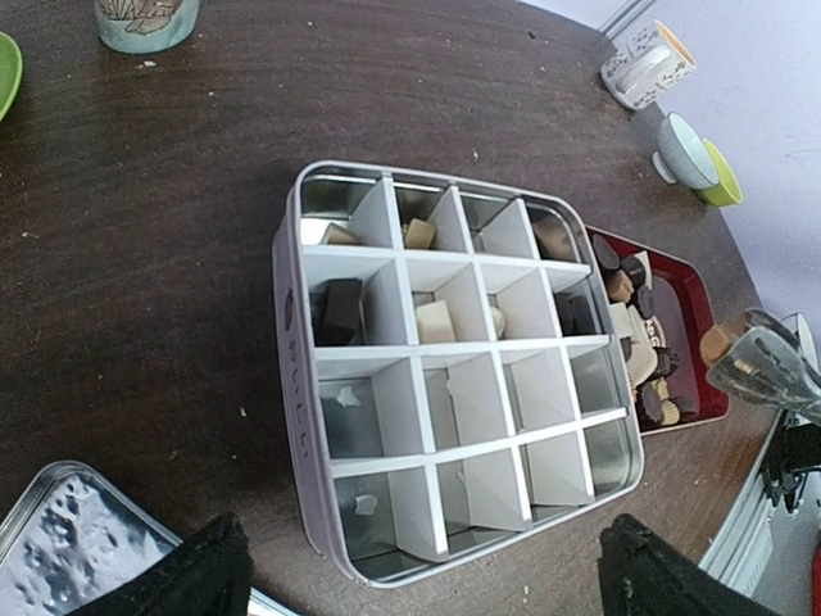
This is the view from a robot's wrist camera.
The tray at 438,454 lies at roughly 17 centimeters from the camera.
